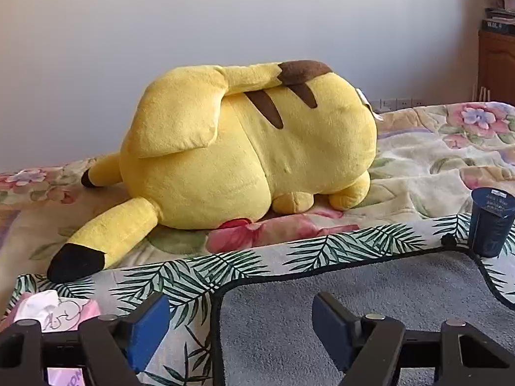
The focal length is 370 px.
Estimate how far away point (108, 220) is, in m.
0.431
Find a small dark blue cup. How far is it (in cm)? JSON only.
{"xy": [496, 210], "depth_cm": 33.8}
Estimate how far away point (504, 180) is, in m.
0.543
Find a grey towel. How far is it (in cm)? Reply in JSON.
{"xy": [274, 357], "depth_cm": 28.1}
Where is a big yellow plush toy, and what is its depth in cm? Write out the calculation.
Pixel: (219, 145)
Endpoints: (177, 68), (218, 226)
Apparent span = √((218 − 177)² + (226 − 68)²) = 163 px
True span ≈ 22.0 cm
Distance = focal length × true span / apparent span = 370 × 22.0 / 163 = 49.9 cm
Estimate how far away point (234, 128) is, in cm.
47.5
